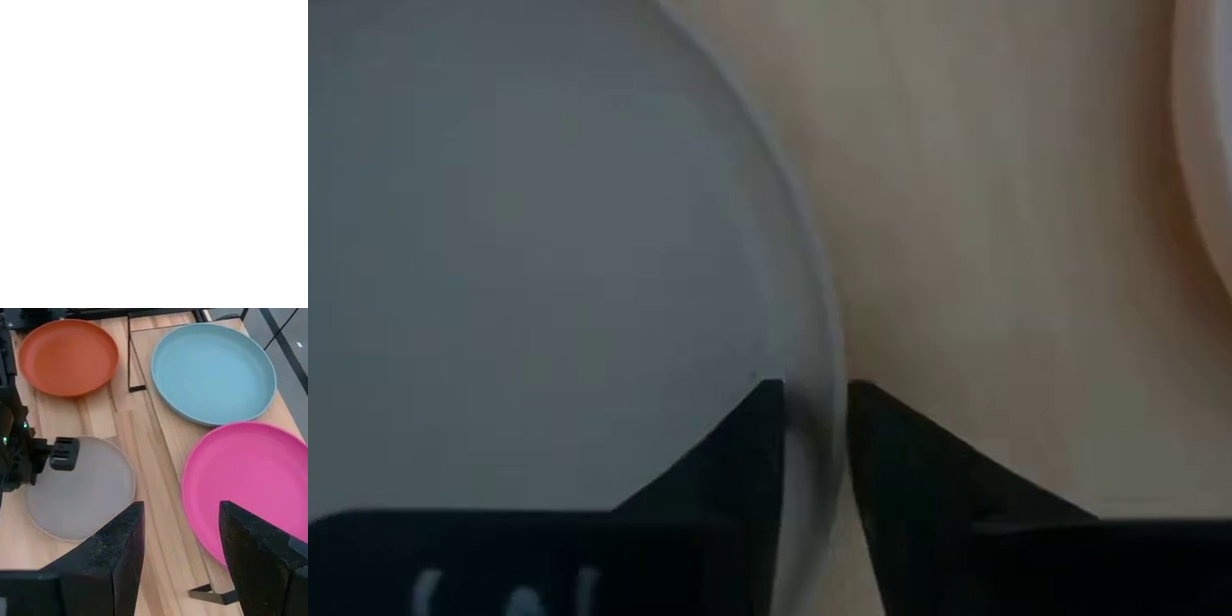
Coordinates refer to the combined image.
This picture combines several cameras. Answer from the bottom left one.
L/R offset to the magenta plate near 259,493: 120 millimeters to the right.
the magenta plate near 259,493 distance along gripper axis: 231 millimeters.
